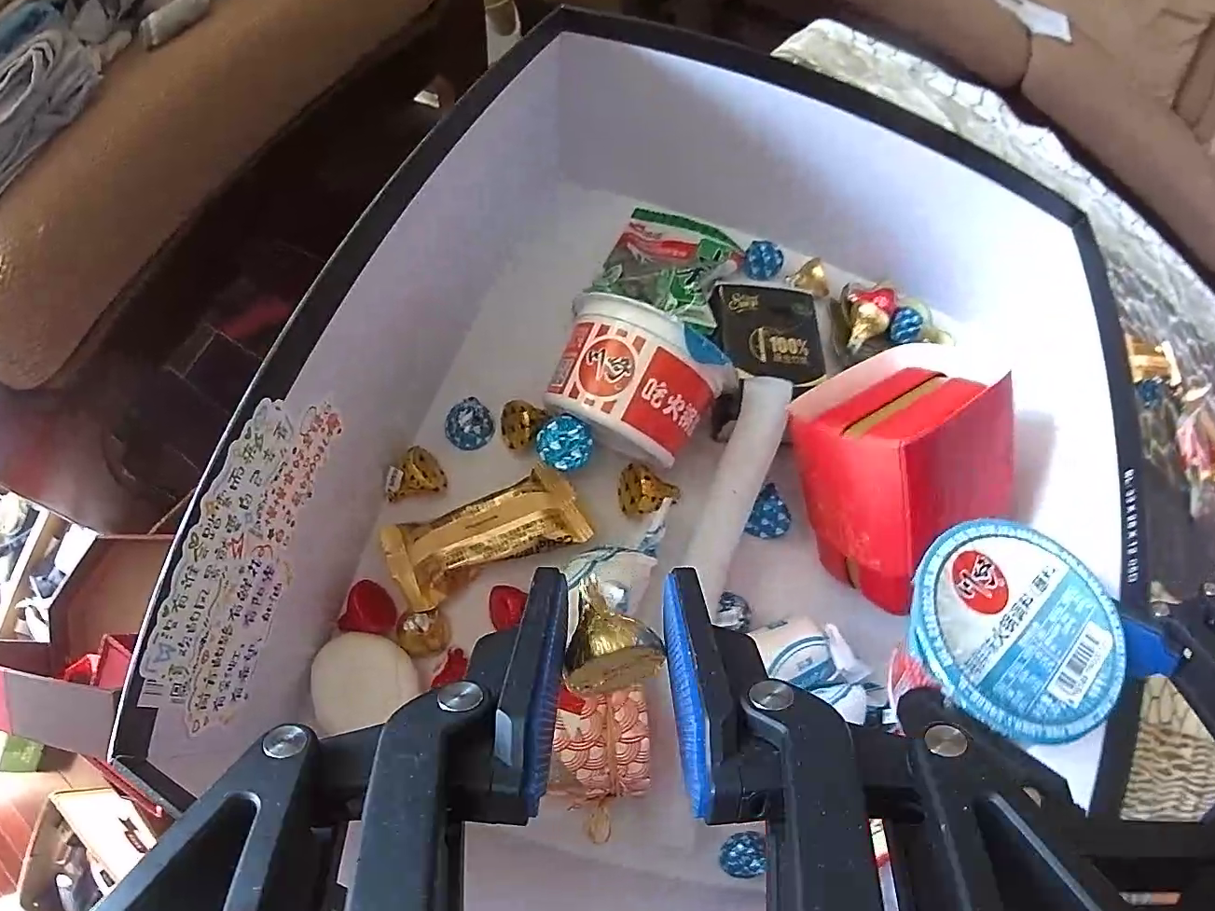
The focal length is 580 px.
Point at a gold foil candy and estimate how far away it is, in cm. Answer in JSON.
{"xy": [612, 636], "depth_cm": 11.6}
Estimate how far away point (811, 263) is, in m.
0.289
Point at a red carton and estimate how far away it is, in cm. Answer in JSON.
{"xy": [905, 459], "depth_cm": 17.3}
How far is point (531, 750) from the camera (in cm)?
7.1
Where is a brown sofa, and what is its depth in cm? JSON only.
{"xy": [178, 151], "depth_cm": 37.1}
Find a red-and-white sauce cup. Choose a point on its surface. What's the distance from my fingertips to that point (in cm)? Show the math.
Where the fingertips would meet: pixel (610, 593), depth: about 13.1 cm
Red-and-white sauce cup: pixel (644, 384), depth: about 20.1 cm
Forward = object depth - fingertip depth = 20.1 - 13.1 = 7.0 cm
Right of the fingertips: about 1.2 cm
Down from the fingertips: about -5.5 cm
Distance = sqrt(forward^2 + right^2 + down^2) = sqrt(7.0^2 + 1.2^2 + (-5.5)^2) = 9.0 cm
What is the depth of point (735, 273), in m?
0.290
